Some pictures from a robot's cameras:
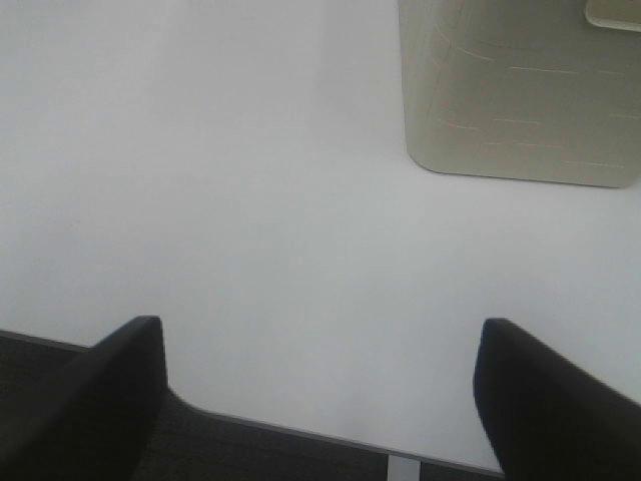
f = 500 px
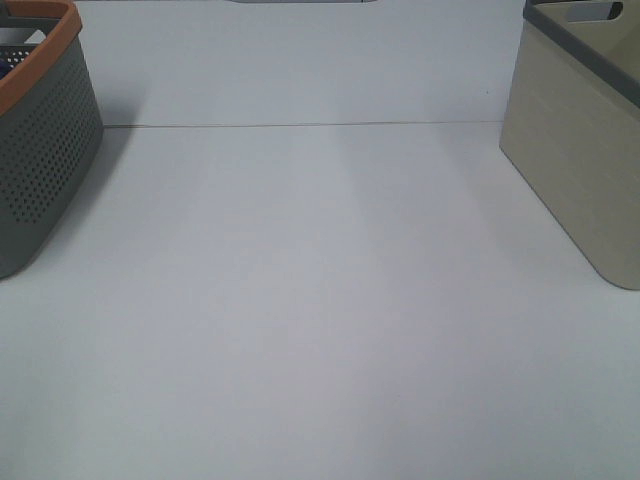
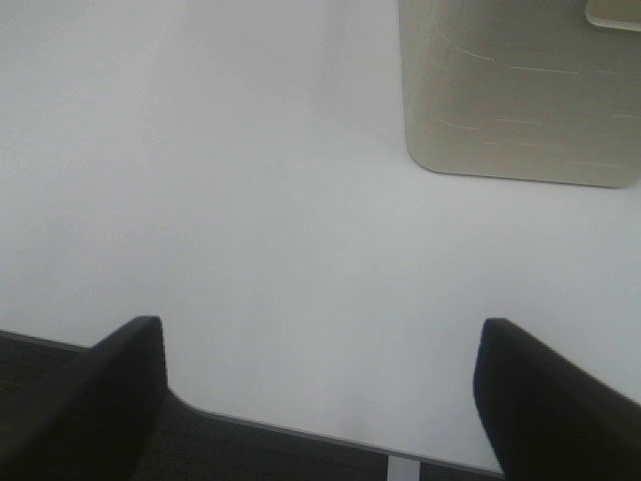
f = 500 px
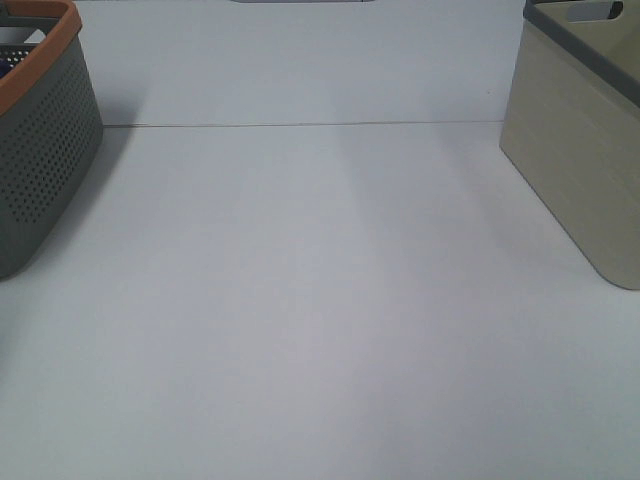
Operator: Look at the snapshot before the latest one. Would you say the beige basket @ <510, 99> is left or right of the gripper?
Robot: right
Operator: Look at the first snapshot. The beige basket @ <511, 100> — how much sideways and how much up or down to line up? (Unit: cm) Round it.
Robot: right: 15, up: 2
